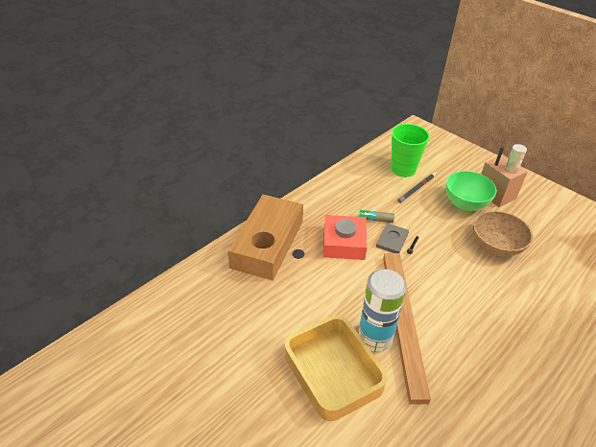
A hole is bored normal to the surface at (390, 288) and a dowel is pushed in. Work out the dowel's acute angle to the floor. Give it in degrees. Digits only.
90

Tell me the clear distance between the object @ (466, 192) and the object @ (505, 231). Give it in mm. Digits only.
17

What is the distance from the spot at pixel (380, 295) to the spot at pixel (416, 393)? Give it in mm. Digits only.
151

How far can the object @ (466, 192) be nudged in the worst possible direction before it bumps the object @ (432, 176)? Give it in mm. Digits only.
50

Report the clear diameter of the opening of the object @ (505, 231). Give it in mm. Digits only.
96

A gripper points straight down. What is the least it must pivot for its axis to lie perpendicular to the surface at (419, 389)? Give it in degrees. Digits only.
0

